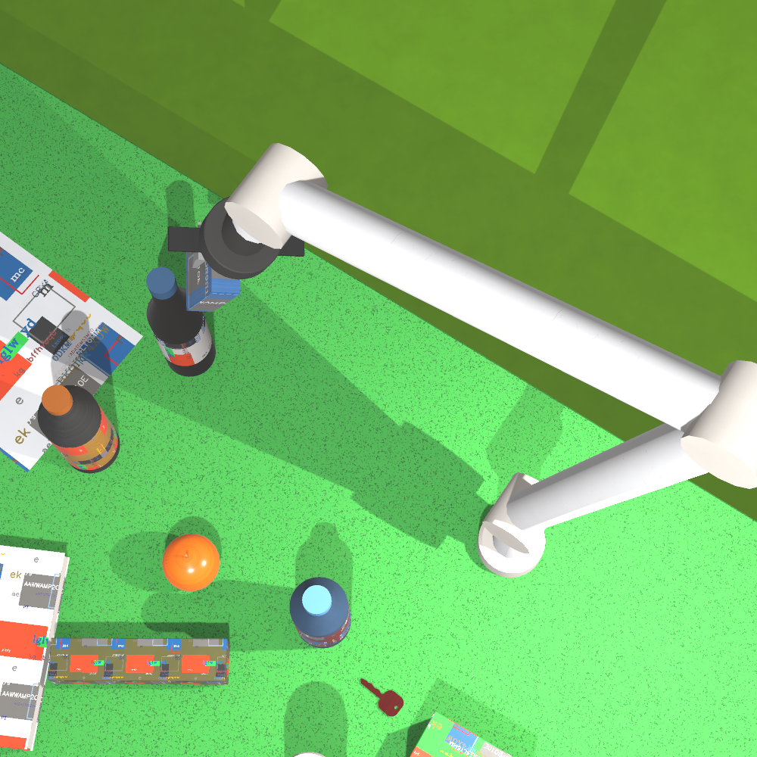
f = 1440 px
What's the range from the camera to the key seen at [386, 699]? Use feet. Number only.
5.2
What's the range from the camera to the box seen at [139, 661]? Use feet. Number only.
5.1
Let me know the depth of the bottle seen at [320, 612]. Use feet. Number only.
4.8
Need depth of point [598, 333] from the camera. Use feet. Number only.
3.2
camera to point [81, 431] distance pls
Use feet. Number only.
5.1
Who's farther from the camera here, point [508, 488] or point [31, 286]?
point [31, 286]
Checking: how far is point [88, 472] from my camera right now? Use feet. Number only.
5.5
